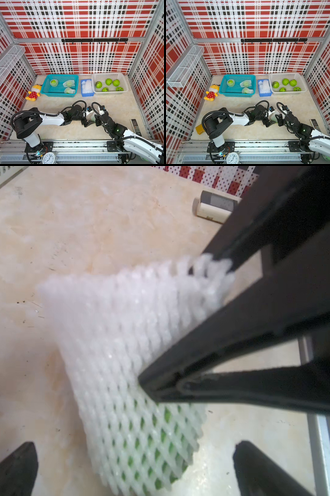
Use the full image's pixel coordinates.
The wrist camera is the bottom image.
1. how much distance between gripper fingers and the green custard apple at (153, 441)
1.0 centimeters
